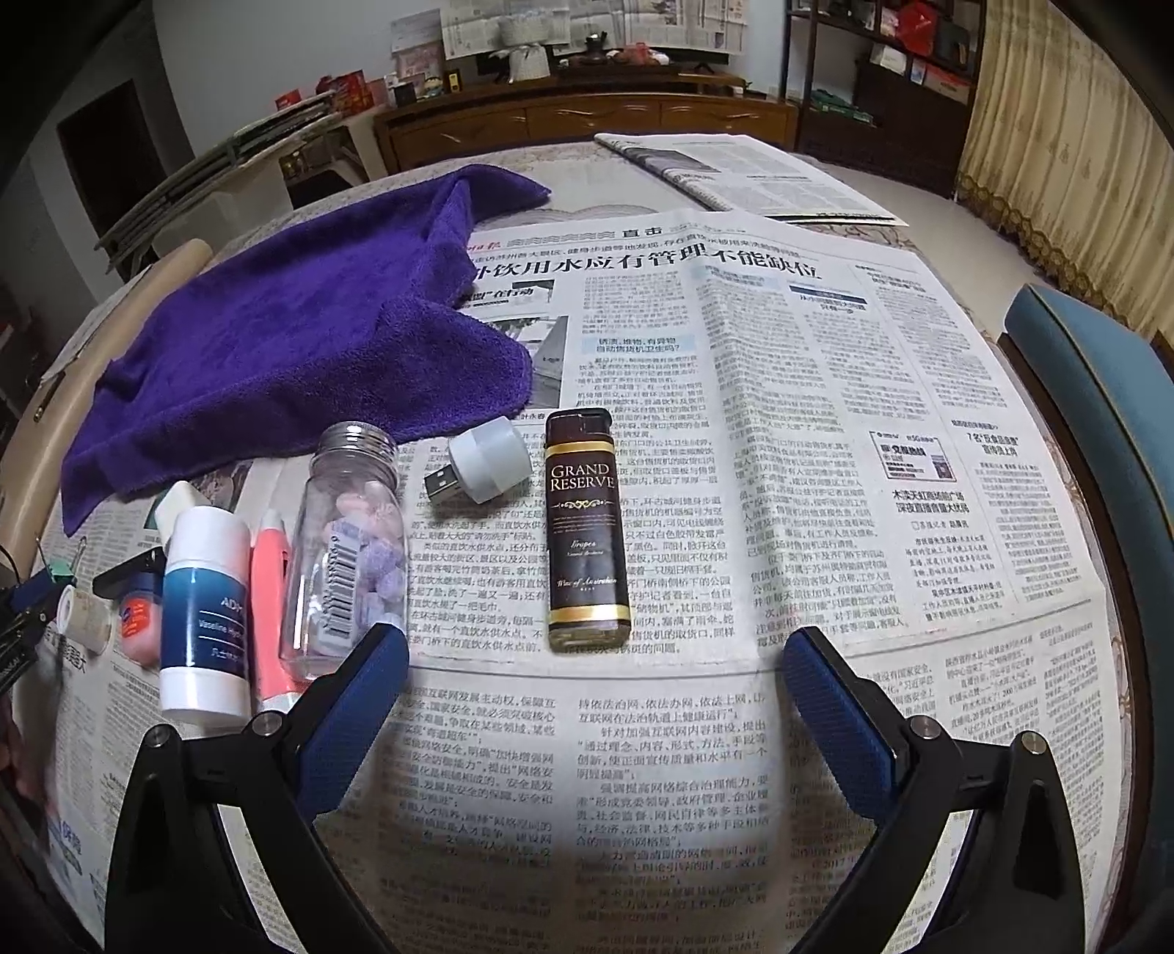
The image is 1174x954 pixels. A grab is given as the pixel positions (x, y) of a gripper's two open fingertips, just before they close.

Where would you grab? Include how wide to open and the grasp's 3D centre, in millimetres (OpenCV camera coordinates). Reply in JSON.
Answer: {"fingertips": [[505, 576], [671, 552]], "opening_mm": 50, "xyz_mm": [-2, 19, 132]}

